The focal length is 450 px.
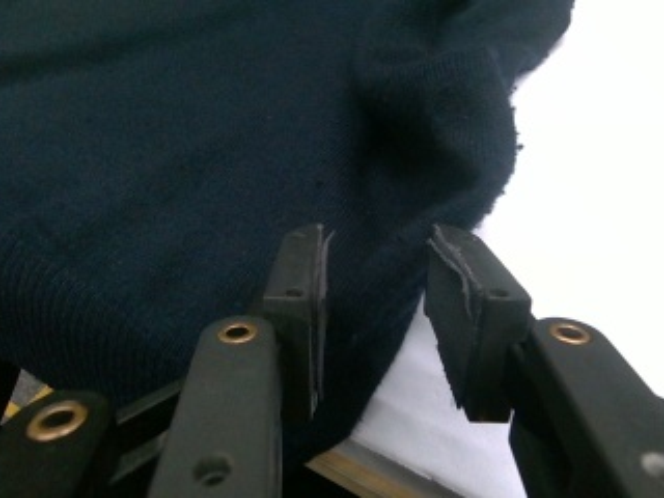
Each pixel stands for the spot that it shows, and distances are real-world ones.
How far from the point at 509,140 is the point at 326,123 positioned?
0.283ft

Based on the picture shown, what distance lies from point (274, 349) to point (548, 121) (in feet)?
0.645

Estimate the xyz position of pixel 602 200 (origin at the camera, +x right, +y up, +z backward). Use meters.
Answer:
(0.110, 0.020, -0.180)

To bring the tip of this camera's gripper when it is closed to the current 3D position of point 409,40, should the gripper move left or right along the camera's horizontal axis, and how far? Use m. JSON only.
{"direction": "right", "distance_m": 0.031}

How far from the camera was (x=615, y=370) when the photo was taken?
2.47 inches

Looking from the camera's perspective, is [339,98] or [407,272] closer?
[407,272]

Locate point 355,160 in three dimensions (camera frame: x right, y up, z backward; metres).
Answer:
(0.011, 0.040, -0.205)

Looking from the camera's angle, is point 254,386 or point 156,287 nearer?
point 254,386

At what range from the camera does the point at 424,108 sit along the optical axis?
190 mm

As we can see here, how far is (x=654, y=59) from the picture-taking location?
9.48 inches

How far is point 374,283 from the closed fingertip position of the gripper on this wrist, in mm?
32

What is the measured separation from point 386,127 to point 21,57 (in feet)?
0.683

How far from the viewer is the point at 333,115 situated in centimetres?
22.4

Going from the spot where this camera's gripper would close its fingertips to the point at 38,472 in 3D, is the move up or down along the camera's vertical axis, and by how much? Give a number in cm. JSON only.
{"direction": "down", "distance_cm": 1.9}

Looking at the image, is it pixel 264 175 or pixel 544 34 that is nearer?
pixel 264 175

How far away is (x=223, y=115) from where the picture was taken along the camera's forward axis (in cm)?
22.5

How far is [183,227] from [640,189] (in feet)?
0.612

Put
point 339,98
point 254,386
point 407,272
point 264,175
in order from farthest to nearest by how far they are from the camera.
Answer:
point 339,98 > point 264,175 > point 407,272 > point 254,386

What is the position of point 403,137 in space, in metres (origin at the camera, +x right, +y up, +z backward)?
(0.032, 0.049, -0.198)

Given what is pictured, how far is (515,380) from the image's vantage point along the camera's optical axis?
2.91 inches

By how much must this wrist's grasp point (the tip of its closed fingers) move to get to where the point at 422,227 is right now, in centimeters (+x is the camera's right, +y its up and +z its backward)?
(2.0, 1.4, -4.4)

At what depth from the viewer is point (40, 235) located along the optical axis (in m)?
0.171

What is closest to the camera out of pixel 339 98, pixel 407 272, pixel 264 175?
pixel 407 272

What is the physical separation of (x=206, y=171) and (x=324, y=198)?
0.054 metres

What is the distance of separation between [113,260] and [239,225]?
4.8 centimetres

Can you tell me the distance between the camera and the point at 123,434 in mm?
64

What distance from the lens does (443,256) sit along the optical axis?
9.5cm
